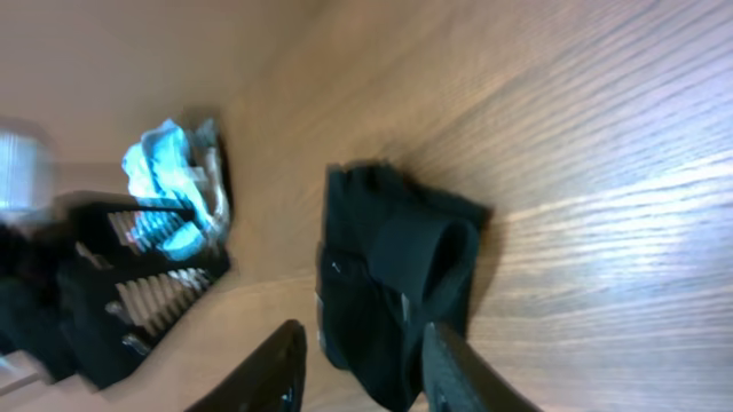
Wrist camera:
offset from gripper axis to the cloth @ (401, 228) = right 3.2 centimeters / down 8.4 centimeters
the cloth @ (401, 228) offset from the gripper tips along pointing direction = 21.7 centimeters
